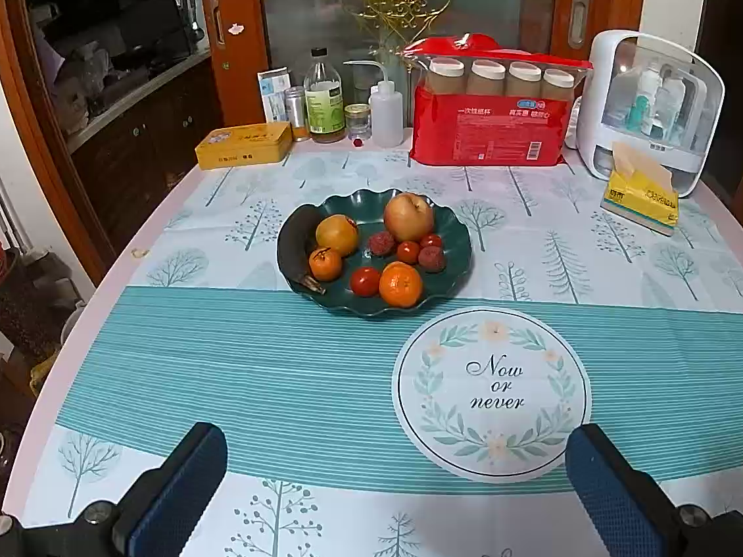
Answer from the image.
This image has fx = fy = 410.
Would a 10 cm slot accommodate the apple near (406, 215) widthwise? Format: JSON
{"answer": true}
which one closer to camera, the apple near (406, 215) or the red package? Format: JSON
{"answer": "apple"}
i need the depth for the yellow tissue pack near (640, 194)
[centimetres] Format: JSON
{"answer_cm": 54.1}
i need the depth for the dark green plate
[centimetres] Format: JSON
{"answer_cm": 56.6}
